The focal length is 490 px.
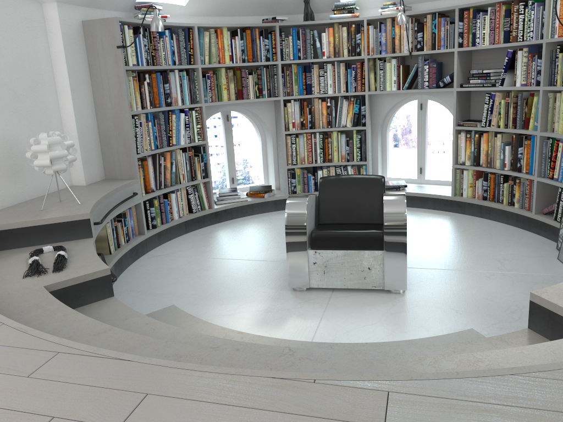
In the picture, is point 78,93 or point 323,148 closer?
point 78,93

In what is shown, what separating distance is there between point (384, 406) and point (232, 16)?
4.88 m

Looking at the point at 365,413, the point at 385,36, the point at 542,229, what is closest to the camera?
the point at 365,413

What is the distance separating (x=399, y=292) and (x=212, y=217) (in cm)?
246

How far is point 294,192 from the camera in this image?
18.4ft

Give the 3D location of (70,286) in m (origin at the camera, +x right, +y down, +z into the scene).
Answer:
(-1.12, 0.48, 2.59)

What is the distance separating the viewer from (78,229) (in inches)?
127

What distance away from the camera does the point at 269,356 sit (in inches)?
68.6

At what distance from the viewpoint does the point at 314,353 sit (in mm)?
2060

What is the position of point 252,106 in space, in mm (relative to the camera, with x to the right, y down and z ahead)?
(-332, -1031, 5611)

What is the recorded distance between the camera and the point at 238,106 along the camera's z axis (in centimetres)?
555

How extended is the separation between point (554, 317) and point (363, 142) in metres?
3.65

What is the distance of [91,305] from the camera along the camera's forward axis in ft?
8.70

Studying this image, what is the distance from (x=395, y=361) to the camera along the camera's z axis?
5.46ft

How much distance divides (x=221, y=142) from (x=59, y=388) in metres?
22.7

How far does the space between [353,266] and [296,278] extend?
41 centimetres

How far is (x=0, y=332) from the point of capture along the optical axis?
1673 mm

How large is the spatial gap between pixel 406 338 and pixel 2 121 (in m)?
3.11

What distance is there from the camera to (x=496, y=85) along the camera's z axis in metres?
4.50

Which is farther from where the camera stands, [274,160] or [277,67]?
[274,160]

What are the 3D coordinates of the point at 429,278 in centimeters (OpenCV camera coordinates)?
(108, 60, 355)

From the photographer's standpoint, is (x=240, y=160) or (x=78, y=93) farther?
(x=240, y=160)

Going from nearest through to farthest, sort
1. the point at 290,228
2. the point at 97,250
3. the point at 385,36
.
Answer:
the point at 290,228
the point at 97,250
the point at 385,36
